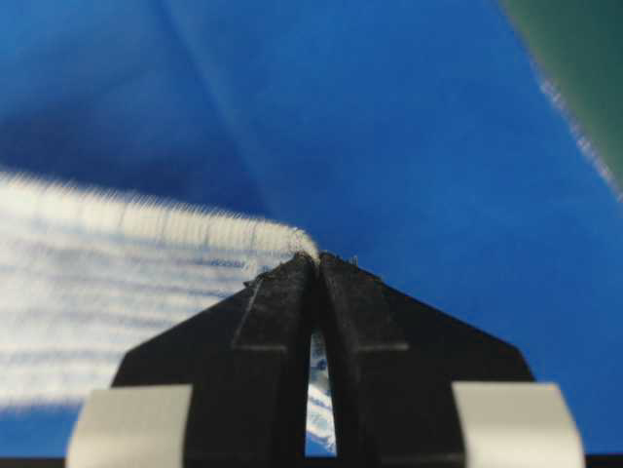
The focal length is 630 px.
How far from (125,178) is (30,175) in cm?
4.5

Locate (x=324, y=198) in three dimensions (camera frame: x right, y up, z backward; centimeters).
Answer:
(0.9, 2.3, -32.4)

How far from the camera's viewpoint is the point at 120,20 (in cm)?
33.2

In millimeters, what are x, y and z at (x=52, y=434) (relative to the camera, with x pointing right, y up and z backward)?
(-116, -87, -287)

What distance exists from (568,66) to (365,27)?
0.386 ft

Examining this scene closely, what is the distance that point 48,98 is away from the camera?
0.320 metres

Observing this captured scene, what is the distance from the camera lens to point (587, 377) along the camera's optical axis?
316 mm

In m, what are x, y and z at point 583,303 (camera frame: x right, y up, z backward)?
(0.141, -0.031, -0.324)

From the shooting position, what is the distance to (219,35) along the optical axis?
33.4 centimetres

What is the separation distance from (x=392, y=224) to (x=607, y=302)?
0.385 ft

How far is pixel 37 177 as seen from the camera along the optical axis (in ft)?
1.019

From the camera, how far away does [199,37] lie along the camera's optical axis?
333 mm

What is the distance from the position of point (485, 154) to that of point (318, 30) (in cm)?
11.2

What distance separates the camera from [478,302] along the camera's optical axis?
32.0 centimetres

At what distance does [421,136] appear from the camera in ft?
1.108

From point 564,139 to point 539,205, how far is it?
0.135 feet

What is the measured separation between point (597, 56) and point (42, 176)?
0.308 meters

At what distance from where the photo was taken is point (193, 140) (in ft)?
1.058
